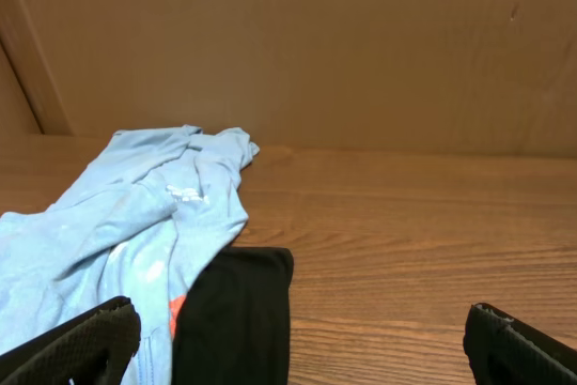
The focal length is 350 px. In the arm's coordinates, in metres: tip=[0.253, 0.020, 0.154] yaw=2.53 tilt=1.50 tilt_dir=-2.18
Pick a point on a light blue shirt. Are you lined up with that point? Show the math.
Light blue shirt: pixel (136, 228)
Where the gripper would land if it went straight down: below the picture
Error right in the picture ≈ -0.154 m
Error up in the picture ≈ 0.200 m
Picture right, in the arm's axes = (cos(yaw), sin(yaw)) = (cos(2.53), sin(2.53)) = (-0.819, 0.574)
Picture up, in the arm's axes = (-sin(yaw), cos(yaw)) = (-0.574, -0.819)
Move = error right × picture right + error up × picture up = -0.154 × (-0.819, 0.574) + 0.200 × (-0.574, -0.819) = (0.011, -0.252) m
Target = tip + move = (0.253, 0.020) + (0.011, -0.252) = (0.264, -0.232) m
Distance to move = √(0.011² + (-0.252)²) = 0.252 m
Lined up (within 0.02 m)? 0.252 ≥ 0.02, so no
